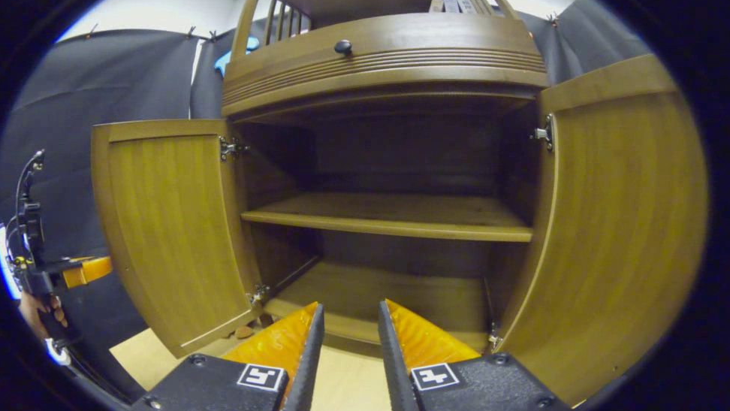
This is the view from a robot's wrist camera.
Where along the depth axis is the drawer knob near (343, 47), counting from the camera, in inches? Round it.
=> 11 in
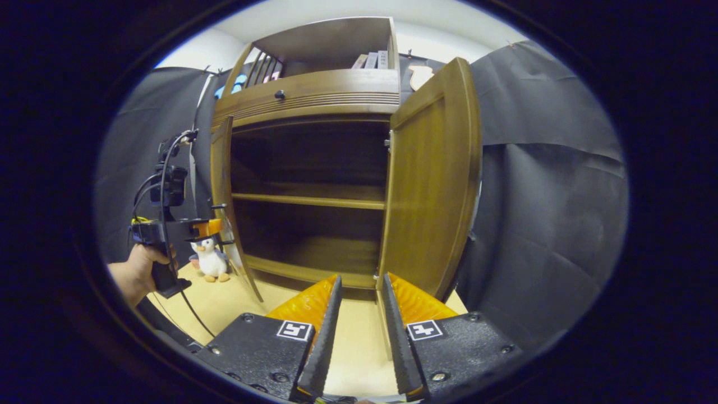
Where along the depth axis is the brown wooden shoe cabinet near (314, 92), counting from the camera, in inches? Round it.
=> 13 in
